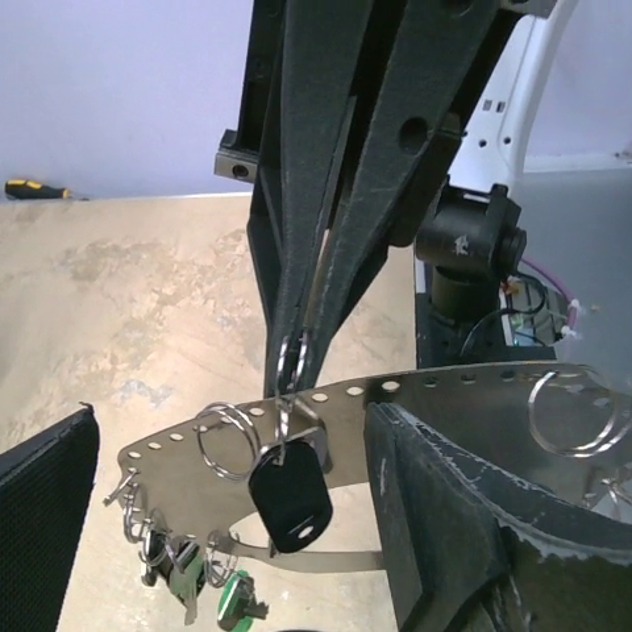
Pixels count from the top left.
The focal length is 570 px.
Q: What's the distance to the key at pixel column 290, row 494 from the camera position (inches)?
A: 6.0 inches
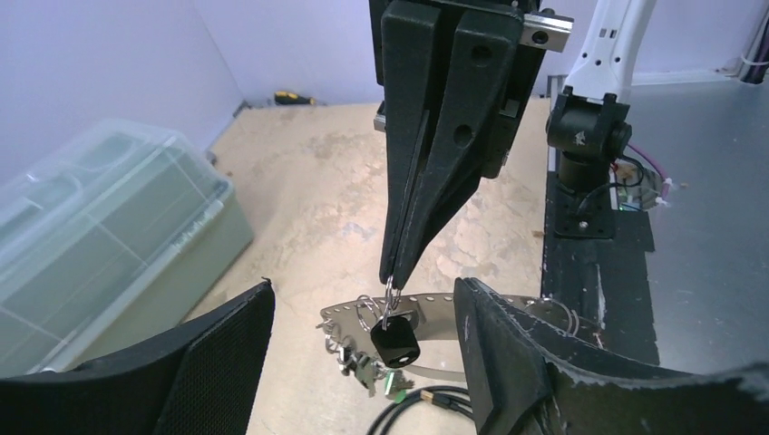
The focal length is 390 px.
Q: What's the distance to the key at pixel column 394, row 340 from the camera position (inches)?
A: 8.2 inches
